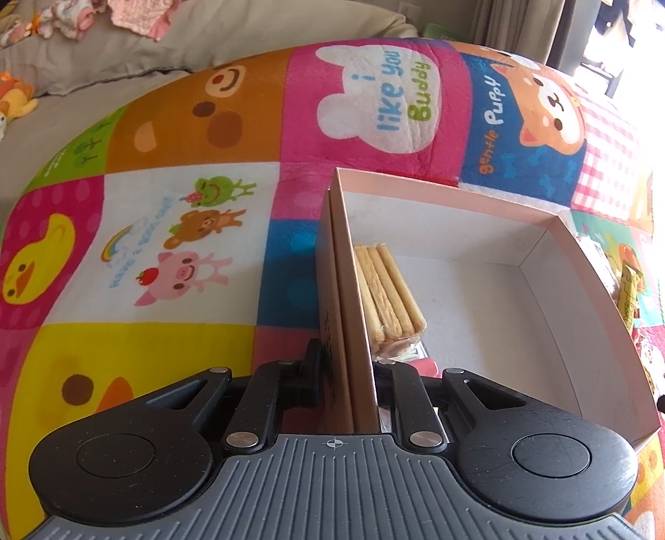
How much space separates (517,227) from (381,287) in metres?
0.12

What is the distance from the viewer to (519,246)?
0.22m

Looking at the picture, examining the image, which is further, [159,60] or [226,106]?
[159,60]

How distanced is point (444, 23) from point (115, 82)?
1047 mm

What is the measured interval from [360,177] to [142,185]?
231 mm

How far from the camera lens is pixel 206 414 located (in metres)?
0.07

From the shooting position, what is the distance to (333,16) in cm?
63.3

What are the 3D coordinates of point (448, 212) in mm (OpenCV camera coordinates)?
(74, -42, 197)

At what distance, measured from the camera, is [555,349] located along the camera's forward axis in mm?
192

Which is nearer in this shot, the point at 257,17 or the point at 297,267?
the point at 297,267

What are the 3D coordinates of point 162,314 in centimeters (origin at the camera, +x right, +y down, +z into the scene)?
(-10.7, 2.4, 16.7)

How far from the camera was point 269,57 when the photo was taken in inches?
10.78

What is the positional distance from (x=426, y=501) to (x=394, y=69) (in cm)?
34.5

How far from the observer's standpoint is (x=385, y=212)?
189 millimetres

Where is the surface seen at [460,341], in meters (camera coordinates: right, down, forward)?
(0.077, 0.042, 0.182)

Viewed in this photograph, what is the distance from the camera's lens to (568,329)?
185mm

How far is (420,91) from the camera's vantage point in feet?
0.90

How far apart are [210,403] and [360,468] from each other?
0.04m

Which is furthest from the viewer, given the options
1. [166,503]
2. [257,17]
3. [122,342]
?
[257,17]

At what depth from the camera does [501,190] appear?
1.074 feet

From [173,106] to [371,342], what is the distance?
296 millimetres

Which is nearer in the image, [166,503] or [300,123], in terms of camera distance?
[166,503]

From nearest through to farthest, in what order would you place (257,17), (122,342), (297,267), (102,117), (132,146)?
(122,342) < (297,267) < (132,146) < (102,117) < (257,17)
